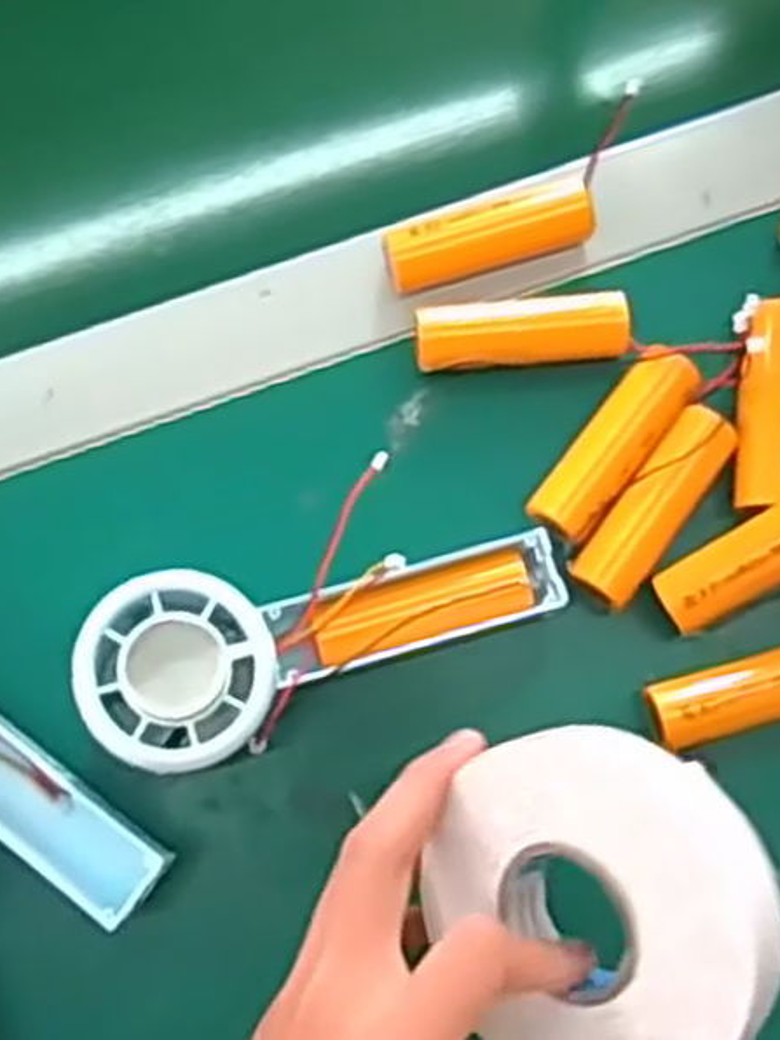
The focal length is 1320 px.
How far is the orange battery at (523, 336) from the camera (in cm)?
44.9
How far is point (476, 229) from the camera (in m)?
0.444
